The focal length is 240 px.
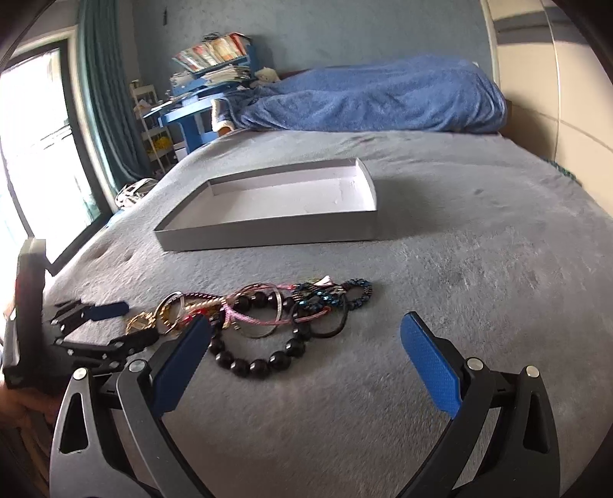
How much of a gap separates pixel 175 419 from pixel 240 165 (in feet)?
1.947

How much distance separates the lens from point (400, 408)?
11.0 cm

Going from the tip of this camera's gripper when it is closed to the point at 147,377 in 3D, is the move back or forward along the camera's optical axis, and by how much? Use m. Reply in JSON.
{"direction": "back", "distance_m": 0.070}

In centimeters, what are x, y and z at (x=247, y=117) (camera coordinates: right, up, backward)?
(-26.7, 63.3, -96.4)

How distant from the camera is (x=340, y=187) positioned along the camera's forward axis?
366 millimetres

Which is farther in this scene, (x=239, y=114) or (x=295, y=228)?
(x=239, y=114)

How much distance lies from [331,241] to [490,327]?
0.603ft

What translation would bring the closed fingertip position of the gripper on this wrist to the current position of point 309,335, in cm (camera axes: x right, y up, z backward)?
(0.3, -2.5, -3.7)

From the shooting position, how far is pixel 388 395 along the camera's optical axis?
12.0cm

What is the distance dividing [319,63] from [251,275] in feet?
5.944

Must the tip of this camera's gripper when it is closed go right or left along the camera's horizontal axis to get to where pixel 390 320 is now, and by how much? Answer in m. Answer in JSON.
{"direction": "right", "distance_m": 0.066}

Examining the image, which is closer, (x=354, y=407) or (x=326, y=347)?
(x=354, y=407)

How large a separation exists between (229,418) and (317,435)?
58 millimetres

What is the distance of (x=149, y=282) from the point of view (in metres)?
0.252

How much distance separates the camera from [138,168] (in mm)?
1616

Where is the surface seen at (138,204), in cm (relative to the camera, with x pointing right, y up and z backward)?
(-42.9, 12.2, -49.2)

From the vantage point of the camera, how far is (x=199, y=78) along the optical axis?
53.01 inches

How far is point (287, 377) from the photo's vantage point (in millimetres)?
143

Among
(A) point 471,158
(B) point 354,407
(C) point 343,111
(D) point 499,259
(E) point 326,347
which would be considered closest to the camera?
(B) point 354,407

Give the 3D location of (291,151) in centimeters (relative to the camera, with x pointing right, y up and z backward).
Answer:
(-3.4, 27.9, -61.9)

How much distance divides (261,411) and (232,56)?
195.4 cm

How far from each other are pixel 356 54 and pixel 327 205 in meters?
1.695

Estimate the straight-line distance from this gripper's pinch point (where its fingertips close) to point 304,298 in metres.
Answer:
0.055

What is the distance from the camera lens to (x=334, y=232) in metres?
0.248

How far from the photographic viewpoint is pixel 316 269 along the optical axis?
228 mm

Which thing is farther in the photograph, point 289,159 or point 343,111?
point 343,111

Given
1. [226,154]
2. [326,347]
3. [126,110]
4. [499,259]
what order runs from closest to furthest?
[326,347]
[499,259]
[226,154]
[126,110]
